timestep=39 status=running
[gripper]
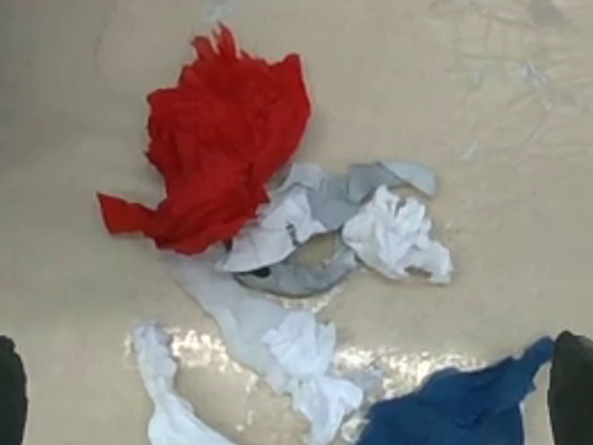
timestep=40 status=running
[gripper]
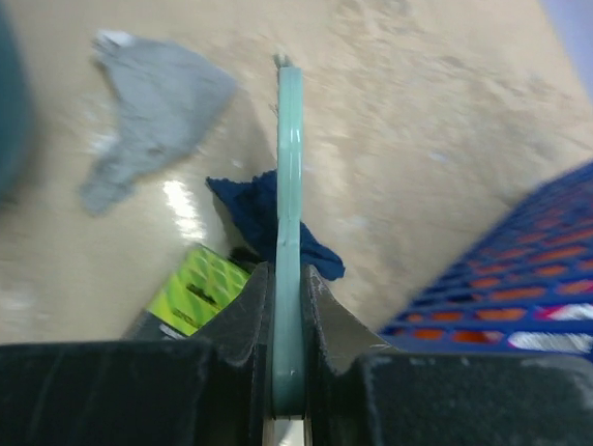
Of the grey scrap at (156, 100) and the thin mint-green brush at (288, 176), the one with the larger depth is the grey scrap.
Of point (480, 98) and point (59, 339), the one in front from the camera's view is point (59, 339).
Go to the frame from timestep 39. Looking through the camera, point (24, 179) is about 39.8cm away.
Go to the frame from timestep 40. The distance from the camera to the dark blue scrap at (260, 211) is 27.2cm.
